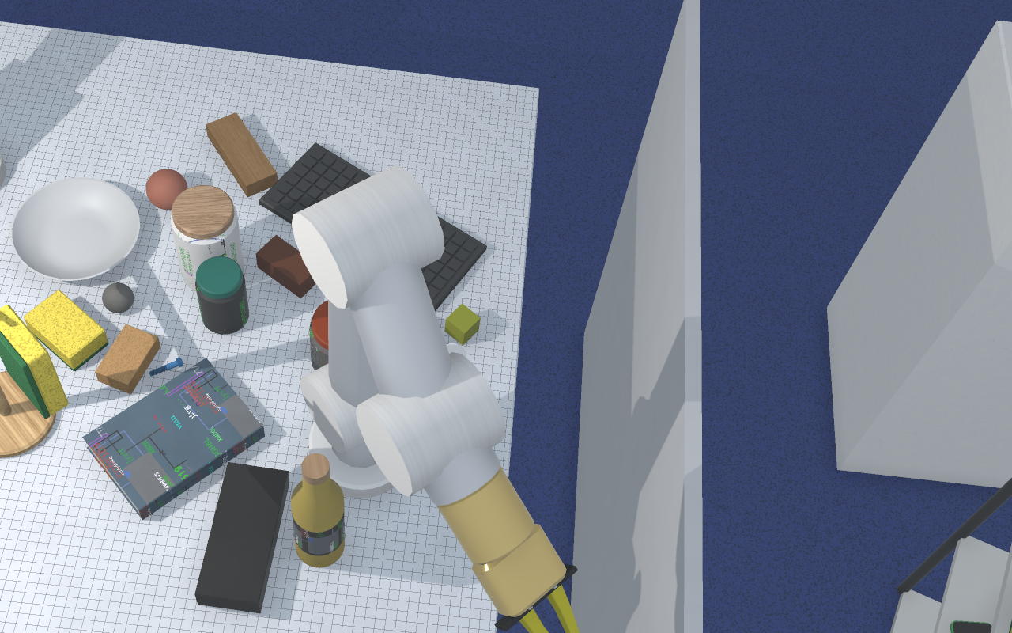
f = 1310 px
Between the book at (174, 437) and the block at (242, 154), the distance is 0.45 m.
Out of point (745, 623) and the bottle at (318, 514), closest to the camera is the bottle at (318, 514).
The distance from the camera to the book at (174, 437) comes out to 1.63 m.
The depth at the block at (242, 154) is 1.87 m.
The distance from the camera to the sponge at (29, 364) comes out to 1.26 m.
